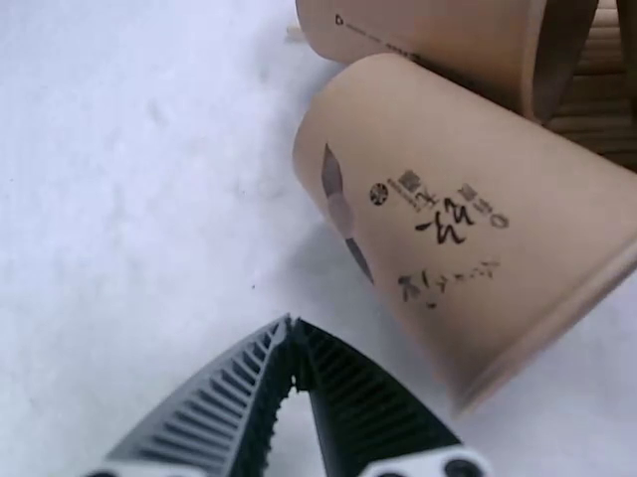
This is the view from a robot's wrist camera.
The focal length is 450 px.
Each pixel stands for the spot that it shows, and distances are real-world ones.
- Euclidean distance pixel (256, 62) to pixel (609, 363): 16 cm.
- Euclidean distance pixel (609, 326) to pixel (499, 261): 8 cm.
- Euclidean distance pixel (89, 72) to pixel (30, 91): 3 cm.
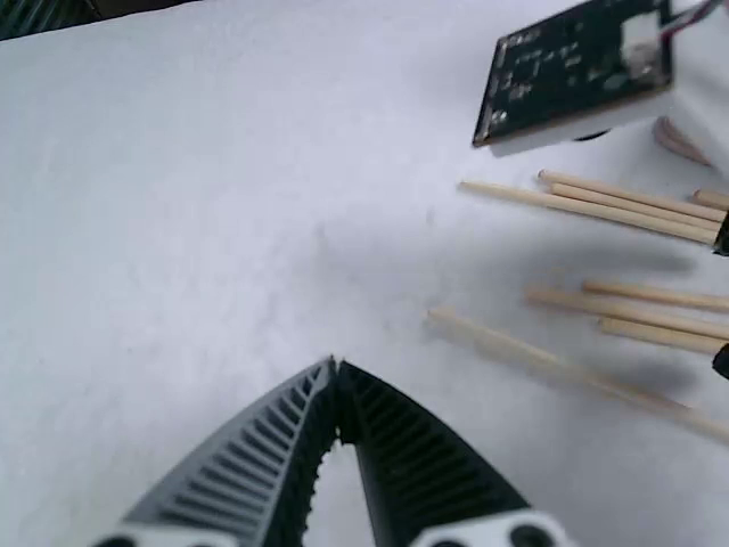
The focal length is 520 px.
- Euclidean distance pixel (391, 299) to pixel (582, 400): 8 cm.
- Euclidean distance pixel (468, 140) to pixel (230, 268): 12 cm.
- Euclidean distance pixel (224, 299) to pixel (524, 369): 12 cm.
